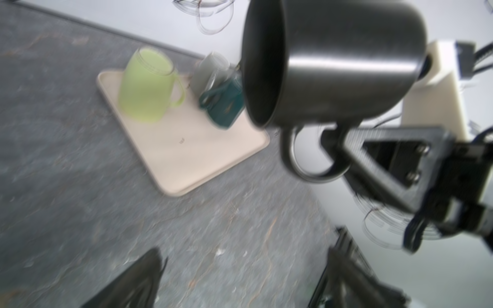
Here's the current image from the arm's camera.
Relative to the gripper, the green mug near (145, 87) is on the left.
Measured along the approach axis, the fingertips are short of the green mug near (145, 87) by 240 mm.
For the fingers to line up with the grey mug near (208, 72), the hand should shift 89 mm to the left.
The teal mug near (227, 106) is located 369 mm from the end effector's fingertips.
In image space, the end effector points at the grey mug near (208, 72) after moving up.
